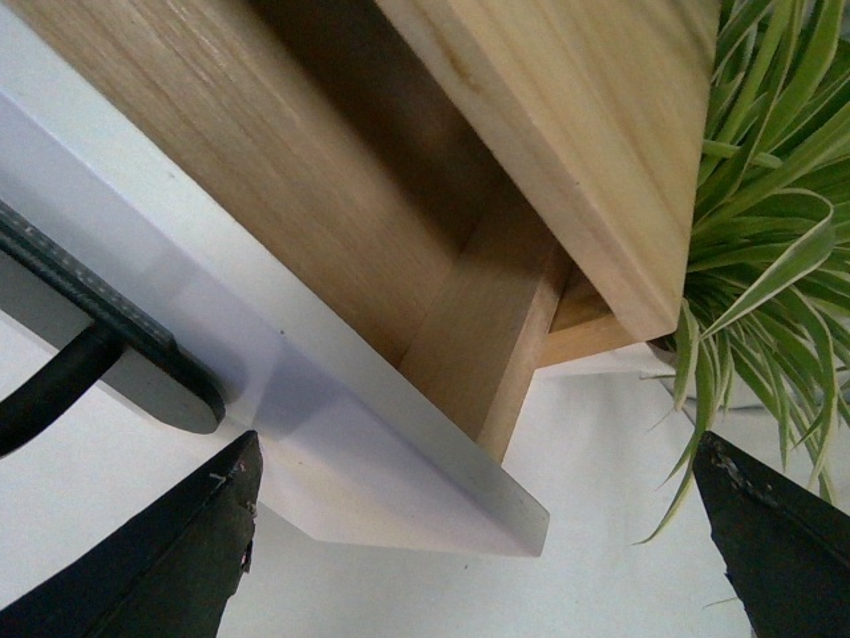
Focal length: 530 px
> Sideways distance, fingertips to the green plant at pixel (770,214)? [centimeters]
right: 15.6
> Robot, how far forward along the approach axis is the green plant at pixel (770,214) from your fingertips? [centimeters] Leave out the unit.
16.8
